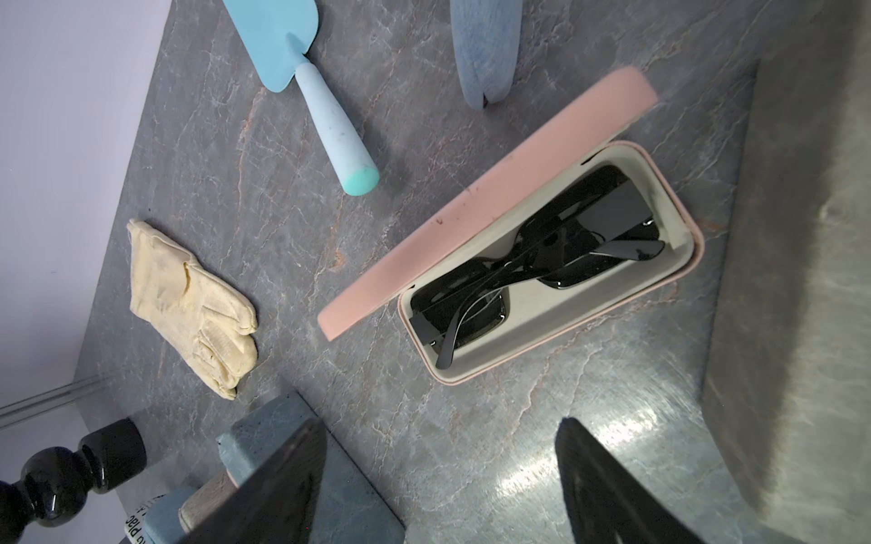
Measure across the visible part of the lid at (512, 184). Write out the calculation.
True size ≈ 15.2 cm
Endpoints: (326, 337), (644, 78)
Size in the image = √((644 − 326)² + (337 − 78)²) = 410 px
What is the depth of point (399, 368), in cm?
23.7
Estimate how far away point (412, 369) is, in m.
0.232
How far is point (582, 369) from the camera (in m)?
0.178
